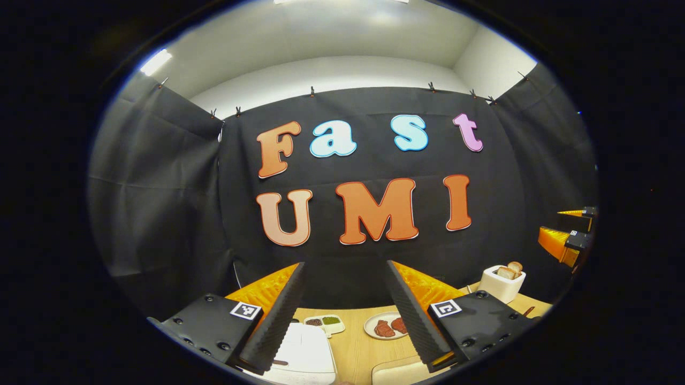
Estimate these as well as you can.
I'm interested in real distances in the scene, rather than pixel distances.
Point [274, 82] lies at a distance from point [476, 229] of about 1871 mm.
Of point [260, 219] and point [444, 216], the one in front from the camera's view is point [444, 216].
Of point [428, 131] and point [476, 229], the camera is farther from point [428, 131].
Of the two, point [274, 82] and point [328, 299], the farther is point [274, 82].
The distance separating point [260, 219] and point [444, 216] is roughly 1003 mm.
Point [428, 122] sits 804 mm from the camera.
